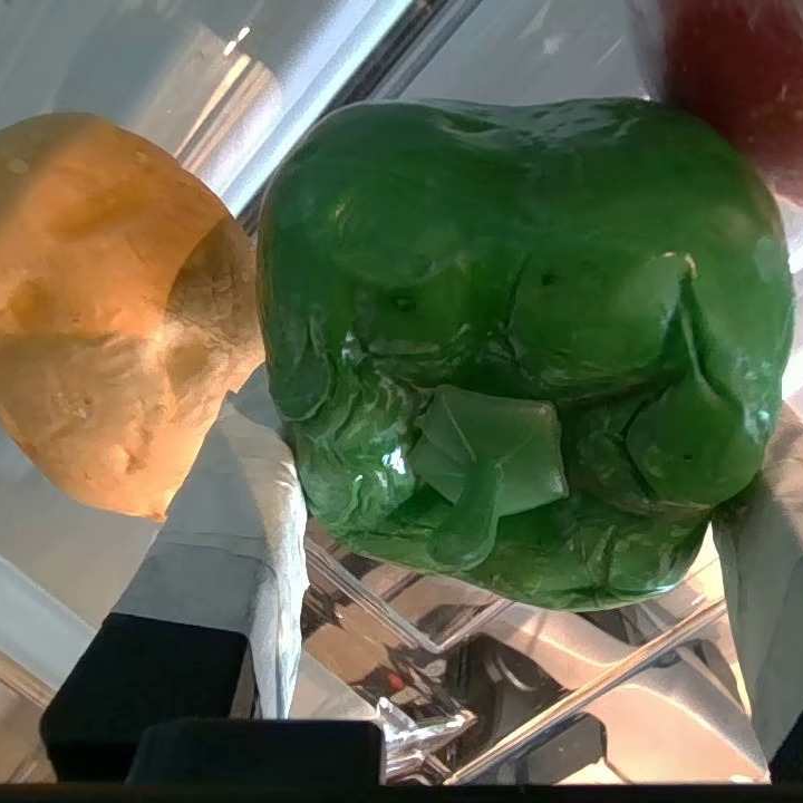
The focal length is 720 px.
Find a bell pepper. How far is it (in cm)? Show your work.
Location: (526, 336)
Edge pixels: (266, 359), (789, 351)
Size in pixels = sqrt((789 - 266)^2 + (359 - 351)^2) = 523 px
Real size: about 6.4 cm
Depth = focal length * real size / size in pixels = 720 * 6.4 / 523 = 8.8 cm
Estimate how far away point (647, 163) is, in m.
0.08
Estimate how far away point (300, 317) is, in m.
0.09
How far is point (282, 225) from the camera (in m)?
0.09
